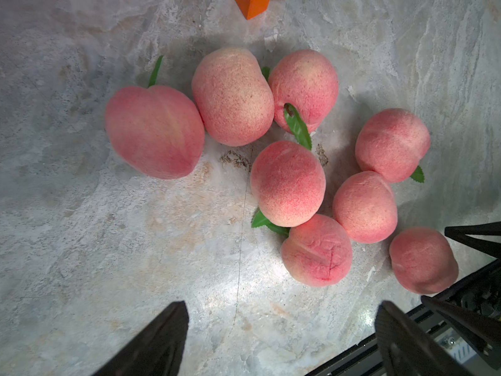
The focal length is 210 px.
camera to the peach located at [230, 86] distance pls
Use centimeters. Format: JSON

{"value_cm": 17.7}

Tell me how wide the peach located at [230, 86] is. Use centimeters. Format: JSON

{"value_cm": 6.5}

